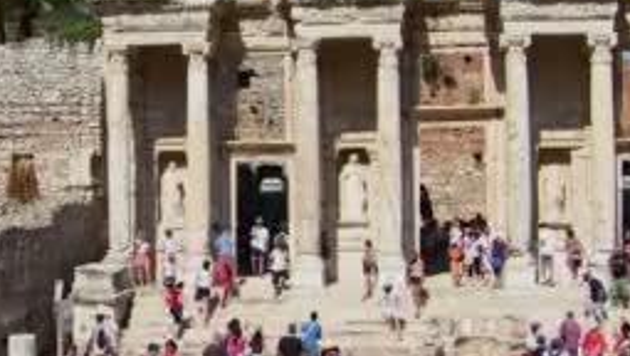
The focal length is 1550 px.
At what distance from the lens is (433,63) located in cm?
3540

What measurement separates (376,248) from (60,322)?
6234mm

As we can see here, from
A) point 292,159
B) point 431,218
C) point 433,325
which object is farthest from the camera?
point 431,218

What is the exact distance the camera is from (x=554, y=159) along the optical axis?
28.8m

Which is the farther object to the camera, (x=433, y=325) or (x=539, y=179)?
(x=539, y=179)

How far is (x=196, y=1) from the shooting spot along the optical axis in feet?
89.9

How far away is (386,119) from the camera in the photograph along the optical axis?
90.3 ft

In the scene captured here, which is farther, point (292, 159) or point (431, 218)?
point (431, 218)

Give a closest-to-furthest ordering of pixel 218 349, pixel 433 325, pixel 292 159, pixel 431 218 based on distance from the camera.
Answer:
pixel 218 349 → pixel 433 325 → pixel 292 159 → pixel 431 218

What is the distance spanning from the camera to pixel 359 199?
28498 millimetres

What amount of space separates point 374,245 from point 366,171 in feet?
4.84

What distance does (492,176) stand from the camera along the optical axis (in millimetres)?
29226

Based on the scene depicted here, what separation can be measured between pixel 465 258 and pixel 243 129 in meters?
9.99

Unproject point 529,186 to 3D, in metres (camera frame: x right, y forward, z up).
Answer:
(3.74, 27.53, -0.14)

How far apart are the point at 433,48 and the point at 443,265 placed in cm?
419

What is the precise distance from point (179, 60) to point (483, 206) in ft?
38.1

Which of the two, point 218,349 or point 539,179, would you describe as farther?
point 539,179

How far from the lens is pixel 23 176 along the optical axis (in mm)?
35219

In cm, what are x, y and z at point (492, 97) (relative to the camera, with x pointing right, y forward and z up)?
(331, 2930, 151)

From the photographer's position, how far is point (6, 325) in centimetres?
2337

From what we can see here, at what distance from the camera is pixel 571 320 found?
68.1ft

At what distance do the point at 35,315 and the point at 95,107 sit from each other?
10.7m

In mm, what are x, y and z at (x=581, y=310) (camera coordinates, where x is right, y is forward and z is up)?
(4109, 24553, -2035)
